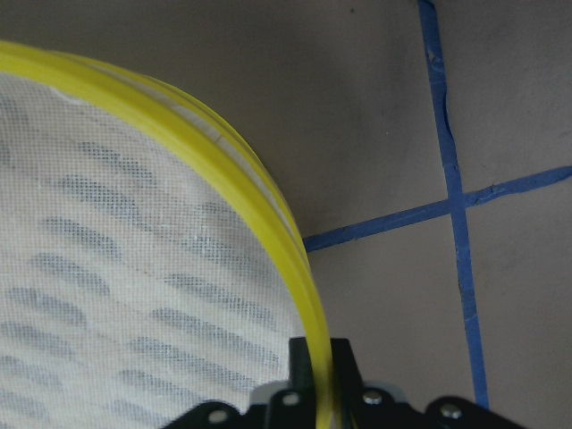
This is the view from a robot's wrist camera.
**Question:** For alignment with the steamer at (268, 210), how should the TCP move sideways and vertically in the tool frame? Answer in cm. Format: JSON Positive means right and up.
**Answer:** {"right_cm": -2, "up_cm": 6}

